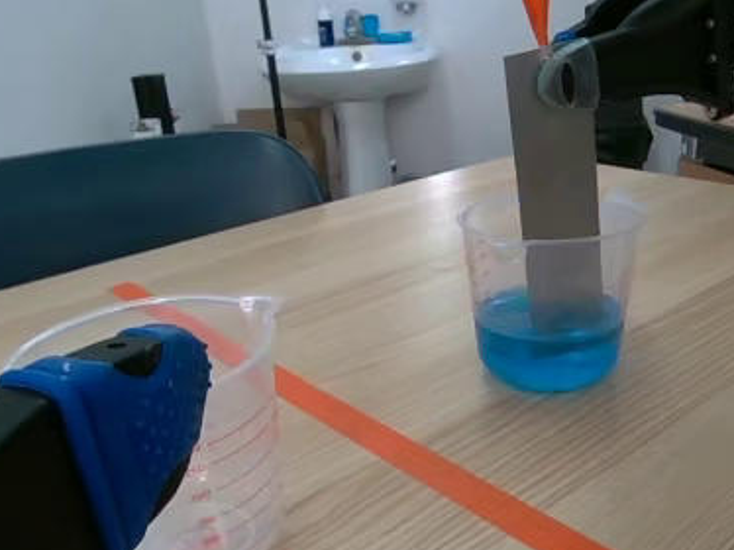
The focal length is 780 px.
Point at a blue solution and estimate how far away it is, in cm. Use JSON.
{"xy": [566, 354], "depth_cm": 38.2}
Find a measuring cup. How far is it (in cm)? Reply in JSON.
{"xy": [224, 515], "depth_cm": 25.8}
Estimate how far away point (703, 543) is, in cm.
28.7
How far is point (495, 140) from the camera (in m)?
2.439
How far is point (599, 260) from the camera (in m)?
0.360
